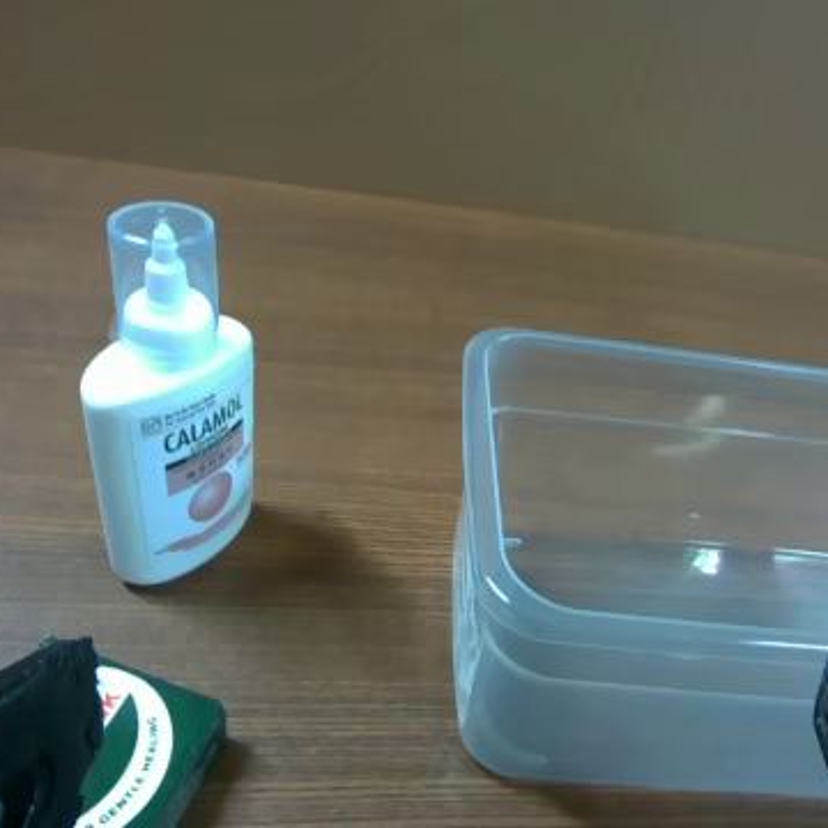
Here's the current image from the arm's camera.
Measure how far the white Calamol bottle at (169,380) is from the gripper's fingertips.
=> It's 16.7 centimeters.
